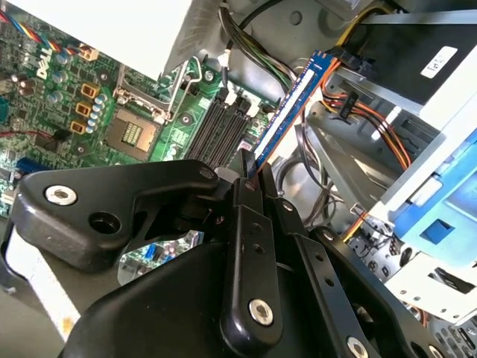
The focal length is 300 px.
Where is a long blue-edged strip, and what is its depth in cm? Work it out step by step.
Position in the image: (292, 106)
Edge pixels: (256, 161), (326, 54)
Apparent span = sqrt((326 - 256)^2 + (161 - 54)^2) = 128 px
Real span ≈ 6.0 cm
Distance = focal length * real span / apparent span = 300 * 6.0 / 128 = 14.1 cm
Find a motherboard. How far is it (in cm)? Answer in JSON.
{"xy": [77, 111], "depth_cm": 25.2}
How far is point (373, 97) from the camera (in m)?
0.24
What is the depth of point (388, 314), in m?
0.09
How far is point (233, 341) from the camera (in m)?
0.06
